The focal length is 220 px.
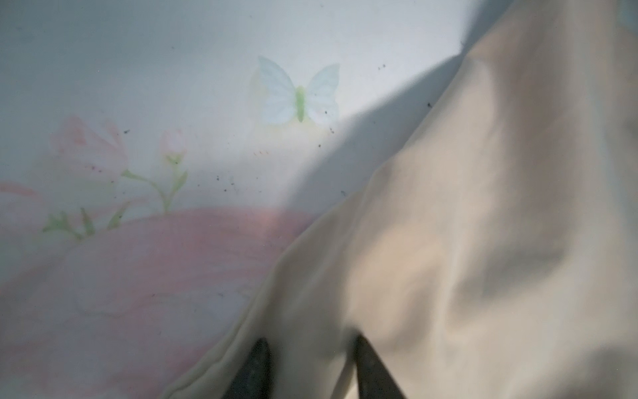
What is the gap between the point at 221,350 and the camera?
95 millimetres

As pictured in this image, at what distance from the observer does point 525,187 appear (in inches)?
4.31

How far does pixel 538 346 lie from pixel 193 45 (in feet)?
0.68

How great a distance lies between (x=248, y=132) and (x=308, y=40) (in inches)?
2.24

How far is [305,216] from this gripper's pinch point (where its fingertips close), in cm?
5.2

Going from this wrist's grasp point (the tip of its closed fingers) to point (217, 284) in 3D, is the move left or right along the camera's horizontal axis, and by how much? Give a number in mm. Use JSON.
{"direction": "left", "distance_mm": 41}

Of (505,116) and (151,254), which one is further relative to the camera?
(505,116)

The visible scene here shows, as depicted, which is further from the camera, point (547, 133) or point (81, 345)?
point (547, 133)

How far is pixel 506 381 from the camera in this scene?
0.10 m

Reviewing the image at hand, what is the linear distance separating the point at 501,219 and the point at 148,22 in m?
0.19

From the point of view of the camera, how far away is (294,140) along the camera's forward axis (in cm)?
11.1

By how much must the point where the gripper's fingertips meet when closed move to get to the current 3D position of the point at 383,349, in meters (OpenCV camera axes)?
(0.032, 0.003, 0.002)

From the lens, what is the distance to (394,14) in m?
0.12

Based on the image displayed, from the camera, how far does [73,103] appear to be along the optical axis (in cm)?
9.7

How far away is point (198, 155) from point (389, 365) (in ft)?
0.40

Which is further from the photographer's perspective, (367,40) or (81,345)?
(367,40)

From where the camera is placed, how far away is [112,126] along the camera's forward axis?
0.323 feet

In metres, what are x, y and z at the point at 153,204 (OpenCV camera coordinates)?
(-0.070, -0.004, 0.099)

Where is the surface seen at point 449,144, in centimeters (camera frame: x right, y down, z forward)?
(7.0, -3.3, 11.3)

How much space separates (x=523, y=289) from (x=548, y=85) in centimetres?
10.3

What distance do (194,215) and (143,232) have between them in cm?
2.2

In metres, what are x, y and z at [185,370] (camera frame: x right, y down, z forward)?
(-0.053, 0.061, 0.094)

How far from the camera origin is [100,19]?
101mm

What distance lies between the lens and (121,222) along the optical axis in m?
0.10

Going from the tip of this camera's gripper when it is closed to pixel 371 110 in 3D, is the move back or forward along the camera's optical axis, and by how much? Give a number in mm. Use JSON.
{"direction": "forward", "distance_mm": 25}
